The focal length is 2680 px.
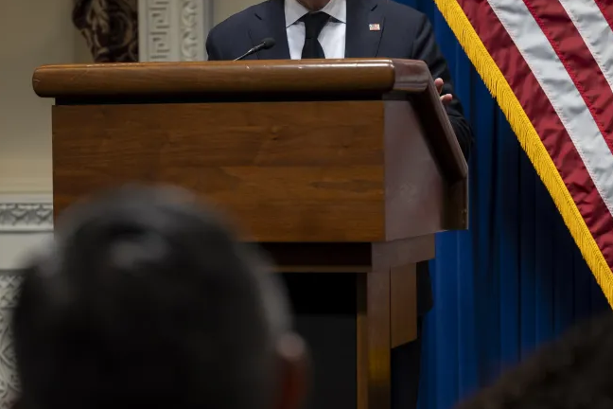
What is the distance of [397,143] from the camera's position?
5.00 metres

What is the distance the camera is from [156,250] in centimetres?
139

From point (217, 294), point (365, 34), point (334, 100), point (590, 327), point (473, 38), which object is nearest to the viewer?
point (217, 294)

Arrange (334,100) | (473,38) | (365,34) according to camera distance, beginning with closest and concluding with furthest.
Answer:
(334,100) < (365,34) < (473,38)

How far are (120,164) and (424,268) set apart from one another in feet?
5.47

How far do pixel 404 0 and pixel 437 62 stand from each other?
2319mm

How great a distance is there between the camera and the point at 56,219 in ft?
16.6

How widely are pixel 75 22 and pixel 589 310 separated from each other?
2.20m

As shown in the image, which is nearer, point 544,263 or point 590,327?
point 590,327

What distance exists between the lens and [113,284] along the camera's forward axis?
1.36m

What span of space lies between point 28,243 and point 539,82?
8.60 feet

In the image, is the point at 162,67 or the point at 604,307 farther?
the point at 604,307

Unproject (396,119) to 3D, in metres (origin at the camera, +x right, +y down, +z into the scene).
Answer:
(0.17, -0.16, 5.00)

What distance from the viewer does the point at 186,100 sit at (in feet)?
16.3

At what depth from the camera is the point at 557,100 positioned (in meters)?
8.56

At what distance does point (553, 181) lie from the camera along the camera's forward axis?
28.1ft

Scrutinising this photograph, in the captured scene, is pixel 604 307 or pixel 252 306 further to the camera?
pixel 604 307

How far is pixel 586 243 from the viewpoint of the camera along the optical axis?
8510 millimetres

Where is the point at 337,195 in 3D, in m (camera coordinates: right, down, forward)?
(0.05, -0.02, 4.80)

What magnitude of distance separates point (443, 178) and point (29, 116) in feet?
15.8

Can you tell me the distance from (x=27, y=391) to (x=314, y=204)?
3390 millimetres

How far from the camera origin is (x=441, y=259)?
939 cm

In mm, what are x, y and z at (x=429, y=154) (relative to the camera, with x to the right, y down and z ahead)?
(259, -104, 5644)
